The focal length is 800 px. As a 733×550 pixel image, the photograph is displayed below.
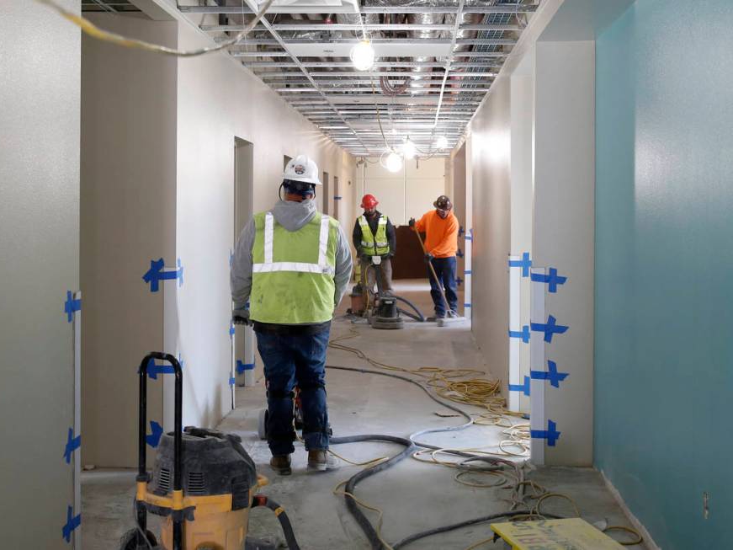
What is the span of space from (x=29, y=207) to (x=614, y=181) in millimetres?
2597

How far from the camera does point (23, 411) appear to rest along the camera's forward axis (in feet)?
8.39

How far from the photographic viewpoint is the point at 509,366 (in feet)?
18.1

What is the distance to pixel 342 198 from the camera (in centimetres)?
1373

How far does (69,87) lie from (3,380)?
1085 millimetres

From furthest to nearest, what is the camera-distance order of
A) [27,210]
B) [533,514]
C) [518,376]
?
[518,376] > [533,514] > [27,210]

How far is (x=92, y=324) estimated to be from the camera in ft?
14.2

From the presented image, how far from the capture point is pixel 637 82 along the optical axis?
338 cm

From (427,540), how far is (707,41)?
2.14 metres

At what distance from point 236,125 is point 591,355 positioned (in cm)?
291

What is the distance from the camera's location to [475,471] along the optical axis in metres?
4.20

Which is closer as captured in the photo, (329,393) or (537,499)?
(537,499)

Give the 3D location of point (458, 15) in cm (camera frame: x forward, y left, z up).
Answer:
(457, -52, 148)

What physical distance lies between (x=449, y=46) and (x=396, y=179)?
37.7 ft

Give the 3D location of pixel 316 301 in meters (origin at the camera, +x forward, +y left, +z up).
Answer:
(4.06, 0.26, -0.13)

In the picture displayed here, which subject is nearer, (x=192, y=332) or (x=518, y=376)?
(x=192, y=332)

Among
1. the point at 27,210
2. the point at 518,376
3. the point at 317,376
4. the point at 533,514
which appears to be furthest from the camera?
the point at 518,376

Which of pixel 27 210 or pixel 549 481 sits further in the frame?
pixel 549 481

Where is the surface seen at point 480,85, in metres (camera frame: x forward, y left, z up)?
(7.09, -1.01, 1.68)

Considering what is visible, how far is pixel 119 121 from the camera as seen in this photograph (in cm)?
428

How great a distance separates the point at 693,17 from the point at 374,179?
14214mm

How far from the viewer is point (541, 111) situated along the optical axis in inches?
167

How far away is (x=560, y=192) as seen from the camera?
4247 mm
